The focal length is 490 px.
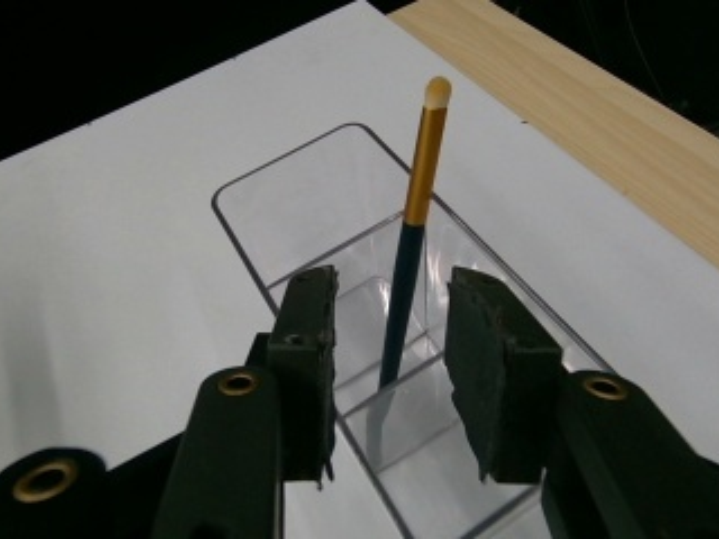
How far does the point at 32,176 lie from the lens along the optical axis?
336 mm

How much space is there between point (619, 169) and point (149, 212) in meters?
0.300

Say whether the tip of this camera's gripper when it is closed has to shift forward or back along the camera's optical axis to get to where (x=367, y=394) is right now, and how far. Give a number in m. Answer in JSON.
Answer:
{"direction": "forward", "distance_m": 0.107}

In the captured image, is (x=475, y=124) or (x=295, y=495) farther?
(x=475, y=124)

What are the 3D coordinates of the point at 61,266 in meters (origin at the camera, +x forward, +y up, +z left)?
(0.291, 0.002, 0.182)

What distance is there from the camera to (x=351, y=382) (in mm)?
223

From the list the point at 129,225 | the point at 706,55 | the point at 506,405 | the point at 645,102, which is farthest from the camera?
the point at 706,55

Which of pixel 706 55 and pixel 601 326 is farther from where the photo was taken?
pixel 706 55

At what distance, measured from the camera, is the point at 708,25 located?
111.0 cm

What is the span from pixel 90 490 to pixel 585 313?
0.229 meters

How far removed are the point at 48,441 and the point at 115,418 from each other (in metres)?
0.034

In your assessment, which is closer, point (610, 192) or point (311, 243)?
point (311, 243)

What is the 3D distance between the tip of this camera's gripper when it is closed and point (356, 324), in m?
0.128

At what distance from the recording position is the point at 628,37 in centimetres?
120.4

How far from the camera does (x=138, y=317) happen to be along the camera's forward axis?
26.5 cm

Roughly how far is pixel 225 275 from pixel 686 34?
1318 millimetres

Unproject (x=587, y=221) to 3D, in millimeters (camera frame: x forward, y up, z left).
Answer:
(266, 26, -123)

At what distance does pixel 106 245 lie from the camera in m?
0.296

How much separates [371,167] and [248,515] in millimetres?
147

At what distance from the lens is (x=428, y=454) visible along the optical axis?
0.668ft

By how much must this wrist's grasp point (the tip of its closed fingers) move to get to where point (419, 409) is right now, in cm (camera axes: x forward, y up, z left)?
(5.6, -4.2, -1.5)

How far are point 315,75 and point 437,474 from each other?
0.950ft

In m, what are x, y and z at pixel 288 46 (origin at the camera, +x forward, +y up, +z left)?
(0.387, 0.179, 0.057)

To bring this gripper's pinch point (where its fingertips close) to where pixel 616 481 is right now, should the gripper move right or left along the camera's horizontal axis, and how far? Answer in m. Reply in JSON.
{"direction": "right", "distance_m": 0.023}

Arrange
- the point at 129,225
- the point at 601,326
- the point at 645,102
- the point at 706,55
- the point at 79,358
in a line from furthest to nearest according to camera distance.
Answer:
1. the point at 706,55
2. the point at 645,102
3. the point at 129,225
4. the point at 79,358
5. the point at 601,326

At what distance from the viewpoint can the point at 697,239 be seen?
0.281 m

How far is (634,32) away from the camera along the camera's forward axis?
119.0 cm
